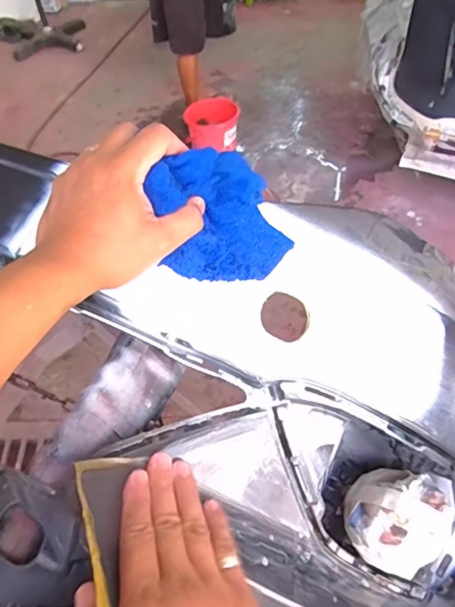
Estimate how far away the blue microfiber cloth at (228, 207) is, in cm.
40.8
